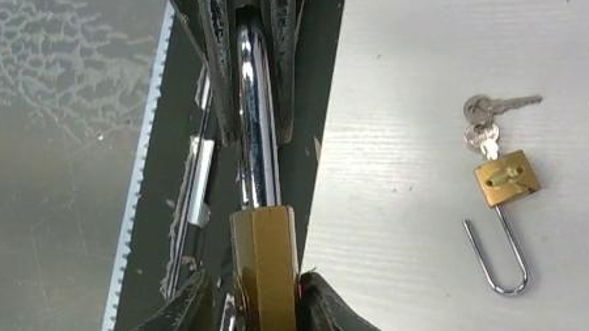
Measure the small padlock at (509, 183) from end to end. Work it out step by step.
Actual span ≈ 2.8 cm
Endpoints: (499, 157), (516, 199)
Span in pixels = √((516 - 499)² + (199 - 157)²) = 45 px
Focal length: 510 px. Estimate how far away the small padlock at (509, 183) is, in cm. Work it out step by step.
Depth = focal length × actual span / span in pixels = 510 × 2.8 / 45 = 31.7 cm
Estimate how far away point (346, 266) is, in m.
0.352
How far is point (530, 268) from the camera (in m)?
0.300
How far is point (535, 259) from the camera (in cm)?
29.9
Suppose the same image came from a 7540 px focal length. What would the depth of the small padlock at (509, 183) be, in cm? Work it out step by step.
Depth = focal length × actual span / span in pixels = 7540 × 2.8 / 45 = 469.2 cm
